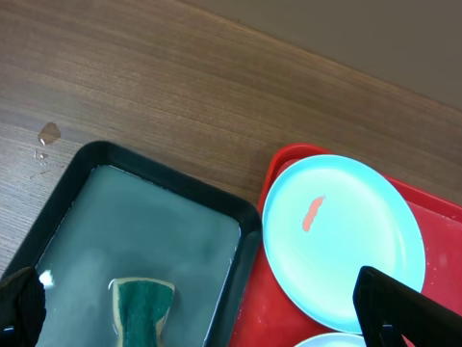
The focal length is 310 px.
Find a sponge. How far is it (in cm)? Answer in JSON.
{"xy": [141, 306], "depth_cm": 26.3}
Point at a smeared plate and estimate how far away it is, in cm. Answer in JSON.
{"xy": [353, 241], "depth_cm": 34.5}
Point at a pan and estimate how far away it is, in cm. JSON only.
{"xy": [161, 172], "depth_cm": 31.2}
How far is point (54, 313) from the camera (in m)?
0.27
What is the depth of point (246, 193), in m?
0.35
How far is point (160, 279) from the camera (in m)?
0.30
